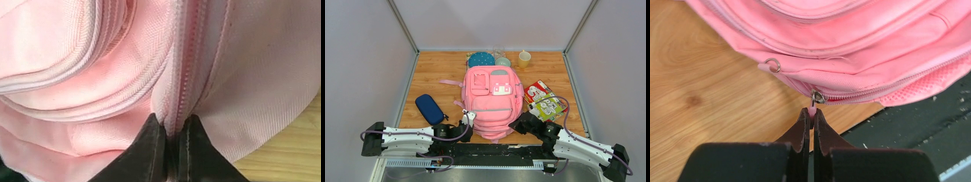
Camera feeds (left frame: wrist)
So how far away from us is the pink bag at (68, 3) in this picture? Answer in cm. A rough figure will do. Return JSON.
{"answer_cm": 16}
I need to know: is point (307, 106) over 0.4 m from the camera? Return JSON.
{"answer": false}
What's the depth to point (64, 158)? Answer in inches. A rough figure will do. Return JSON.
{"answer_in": 10}
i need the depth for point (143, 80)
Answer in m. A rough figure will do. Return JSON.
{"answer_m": 0.17}
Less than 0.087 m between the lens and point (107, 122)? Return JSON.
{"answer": false}
